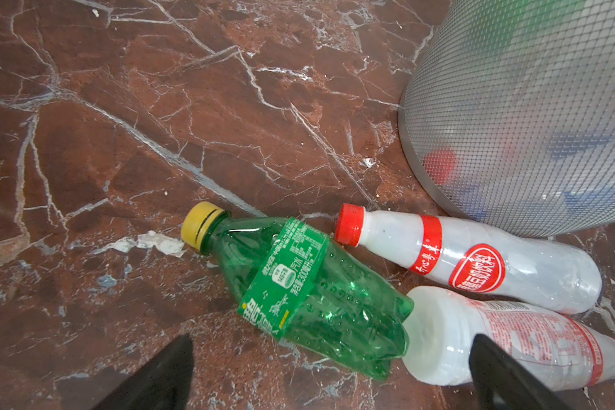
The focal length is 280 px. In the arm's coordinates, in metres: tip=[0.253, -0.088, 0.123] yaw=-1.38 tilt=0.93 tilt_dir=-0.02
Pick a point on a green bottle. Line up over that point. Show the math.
Green bottle: pixel (303, 291)
Spot straight below the gripper: (290, 345)
Offset right in the image ≈ 0.005 m
Offset up in the image ≈ 0.028 m
Image right, in the arm's axes = (cos(yaw), sin(yaw)) = (cos(-1.38), sin(-1.38)) = (0.190, -0.982)
Image up, in the arm's axes = (-sin(yaw), cos(yaw)) = (0.982, 0.190)
Move = offset right × image right + offset up × image up = 0.005 × (0.190, -0.982) + 0.028 × (0.982, 0.190) = (0.028, 0.000) m
Goal = tip + move = (0.253, -0.088) + (0.028, 0.000) = (0.281, -0.088) m
Distance to move = √(0.028² + 0.000²) = 0.028 m
Lined up before the move (within 0.02 m)? 0.028 ≥ 0.02, so no
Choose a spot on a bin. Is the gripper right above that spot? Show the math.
Bin: pixel (559, 96)
Spot straight below the gripper: (290, 345)
Offset right in the image ≈ 0.127 m
Offset up in the image ≈ 0.117 m
Image right, in the arm's axes = (cos(yaw), sin(yaw)) = (cos(-1.38), sin(-1.38)) = (0.190, -0.982)
Image up, in the arm's axes = (-sin(yaw), cos(yaw)) = (0.982, 0.190)
Move = offset right × image right + offset up × image up = 0.127 × (0.190, -0.982) + 0.117 × (0.982, 0.190) = (0.139, -0.102) m
Goal = tip + move = (0.253, -0.088) + (0.139, -0.102) = (0.392, -0.190) m
Distance to move = √(0.139² + (-0.102)²) = 0.172 m
Lined up (within 0.02 m)? 0.172 ≥ 0.02, so no
